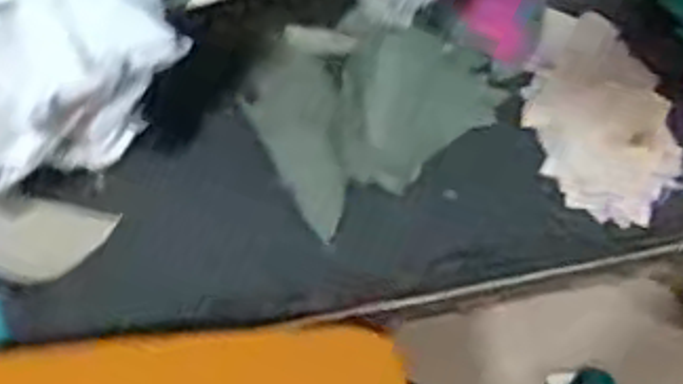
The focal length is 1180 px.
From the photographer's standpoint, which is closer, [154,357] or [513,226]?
[154,357]

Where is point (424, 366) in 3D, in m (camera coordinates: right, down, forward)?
(0.099, 0.206, 1.384)

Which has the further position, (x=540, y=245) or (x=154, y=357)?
(x=540, y=245)

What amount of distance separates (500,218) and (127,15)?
0.38m

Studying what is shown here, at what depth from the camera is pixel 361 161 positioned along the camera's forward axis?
79.6cm

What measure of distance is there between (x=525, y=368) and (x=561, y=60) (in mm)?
628

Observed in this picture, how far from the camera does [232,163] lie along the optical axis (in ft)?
2.69

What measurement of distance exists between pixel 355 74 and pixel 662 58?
0.762 ft

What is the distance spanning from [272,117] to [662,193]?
27.1 centimetres

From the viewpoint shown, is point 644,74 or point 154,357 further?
point 644,74

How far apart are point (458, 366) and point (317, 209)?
0.63 metres

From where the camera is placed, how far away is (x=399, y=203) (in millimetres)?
809

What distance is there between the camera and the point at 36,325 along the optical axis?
765 millimetres

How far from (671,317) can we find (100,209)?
2.748 ft

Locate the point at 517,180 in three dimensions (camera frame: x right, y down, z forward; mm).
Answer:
(122, -8, 816)

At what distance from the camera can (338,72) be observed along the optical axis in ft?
2.64

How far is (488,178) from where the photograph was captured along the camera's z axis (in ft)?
2.68

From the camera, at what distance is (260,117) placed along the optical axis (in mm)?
808

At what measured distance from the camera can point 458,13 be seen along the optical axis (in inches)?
32.62

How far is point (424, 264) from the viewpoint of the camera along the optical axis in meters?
0.80

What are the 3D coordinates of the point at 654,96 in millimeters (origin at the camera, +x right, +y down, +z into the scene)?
(223, -68, 845)
